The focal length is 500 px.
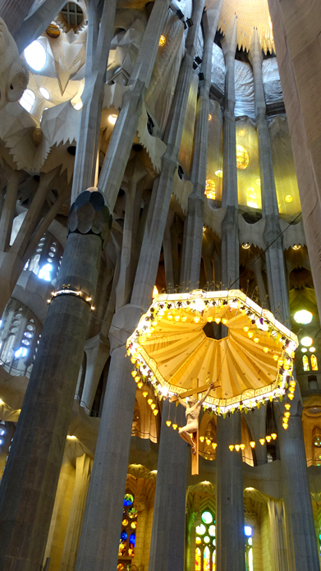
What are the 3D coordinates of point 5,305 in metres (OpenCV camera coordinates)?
(-4.69, 0.60, 15.19)

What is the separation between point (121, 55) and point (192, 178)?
5.41 metres

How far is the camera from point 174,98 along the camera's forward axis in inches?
801

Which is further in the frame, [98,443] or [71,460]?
[71,460]

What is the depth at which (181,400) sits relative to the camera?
1091cm

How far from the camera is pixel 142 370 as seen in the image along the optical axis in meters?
11.4

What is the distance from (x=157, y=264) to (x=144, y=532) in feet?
36.2

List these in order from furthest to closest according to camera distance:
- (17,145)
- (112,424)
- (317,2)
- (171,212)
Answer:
(171,212)
(17,145)
(112,424)
(317,2)

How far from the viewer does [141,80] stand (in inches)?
612

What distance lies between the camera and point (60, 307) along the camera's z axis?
11.3 m

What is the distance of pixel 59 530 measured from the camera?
16784 mm

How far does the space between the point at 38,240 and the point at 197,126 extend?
33.7 ft

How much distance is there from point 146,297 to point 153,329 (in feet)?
13.8

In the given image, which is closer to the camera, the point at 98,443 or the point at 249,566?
the point at 98,443

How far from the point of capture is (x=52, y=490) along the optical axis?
30.9 feet

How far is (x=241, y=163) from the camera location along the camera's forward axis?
26.9 metres

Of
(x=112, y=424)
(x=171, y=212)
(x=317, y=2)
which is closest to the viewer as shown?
(x=317, y=2)

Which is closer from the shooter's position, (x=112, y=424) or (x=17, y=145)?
(x=112, y=424)

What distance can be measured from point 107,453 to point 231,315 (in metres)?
4.93

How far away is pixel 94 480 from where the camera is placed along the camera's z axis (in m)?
12.2

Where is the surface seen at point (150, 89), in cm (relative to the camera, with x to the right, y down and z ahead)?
(-35, -695, 1799)

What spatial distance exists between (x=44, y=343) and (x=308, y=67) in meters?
7.64

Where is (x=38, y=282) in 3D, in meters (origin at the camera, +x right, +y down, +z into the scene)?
(-4.79, -0.12, 19.71)
